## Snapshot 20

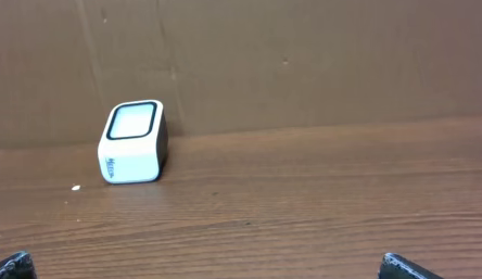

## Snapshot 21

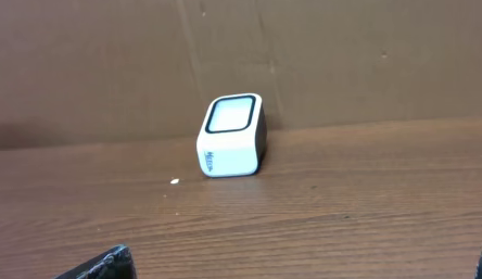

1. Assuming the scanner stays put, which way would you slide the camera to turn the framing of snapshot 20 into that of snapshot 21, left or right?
left
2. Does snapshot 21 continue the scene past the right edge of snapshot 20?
no
